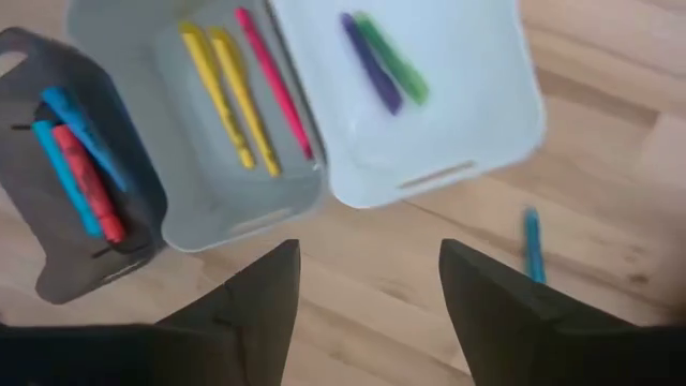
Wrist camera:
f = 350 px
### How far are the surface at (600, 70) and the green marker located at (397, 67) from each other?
About 155 mm

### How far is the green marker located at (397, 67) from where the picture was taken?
About 280 mm

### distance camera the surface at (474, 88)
About 275 mm

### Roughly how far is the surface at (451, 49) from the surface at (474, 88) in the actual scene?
About 35 mm

